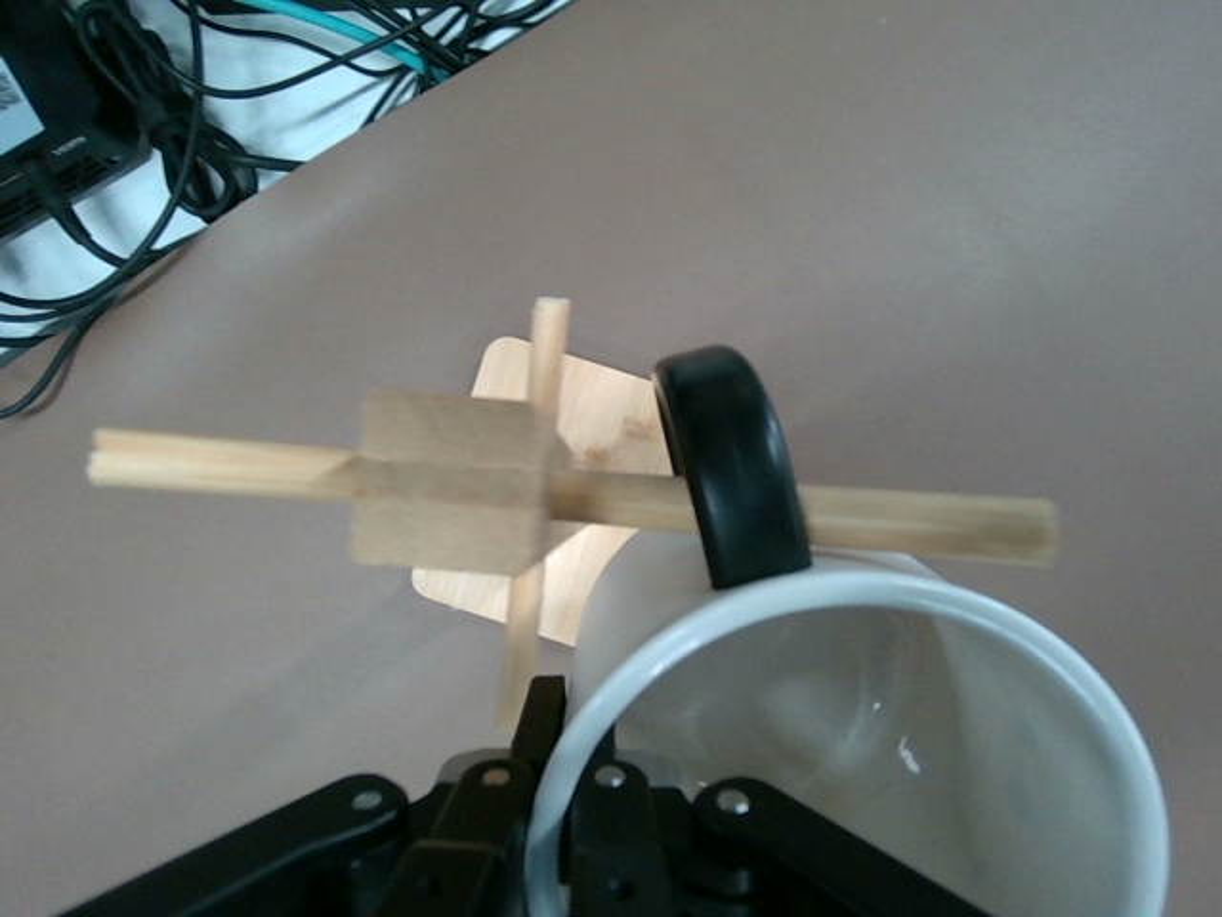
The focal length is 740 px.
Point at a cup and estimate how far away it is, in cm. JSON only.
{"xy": [860, 682], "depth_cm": 19.8}
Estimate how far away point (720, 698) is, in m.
0.206
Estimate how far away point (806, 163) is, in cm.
45.3
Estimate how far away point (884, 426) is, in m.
0.444
